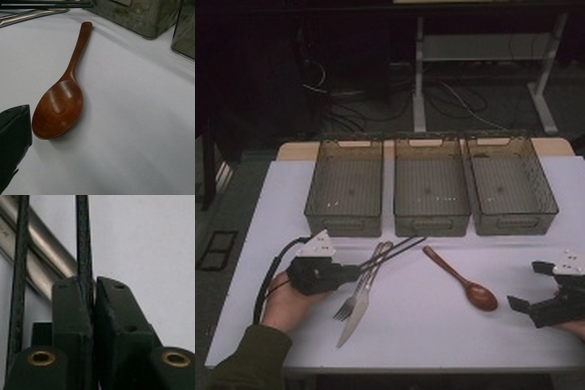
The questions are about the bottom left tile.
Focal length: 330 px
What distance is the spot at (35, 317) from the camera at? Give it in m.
approx. 0.126 m
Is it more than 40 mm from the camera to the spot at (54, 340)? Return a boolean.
true
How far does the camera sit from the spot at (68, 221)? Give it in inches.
approx. 6.4 in
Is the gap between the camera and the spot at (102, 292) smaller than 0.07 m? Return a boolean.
false
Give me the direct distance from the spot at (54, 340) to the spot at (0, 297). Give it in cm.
approx. 6.5 cm
